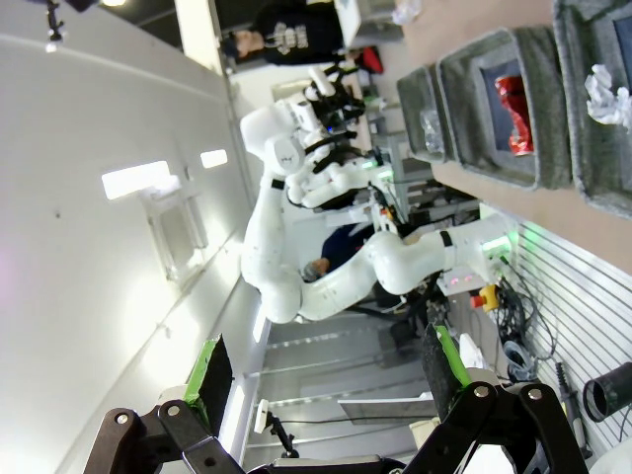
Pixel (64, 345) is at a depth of 1.58 m.
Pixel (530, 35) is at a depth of 0.34 m.
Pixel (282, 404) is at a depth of 3.76 m.
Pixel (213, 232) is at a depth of 4.32 m.
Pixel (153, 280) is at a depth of 2.72 m.
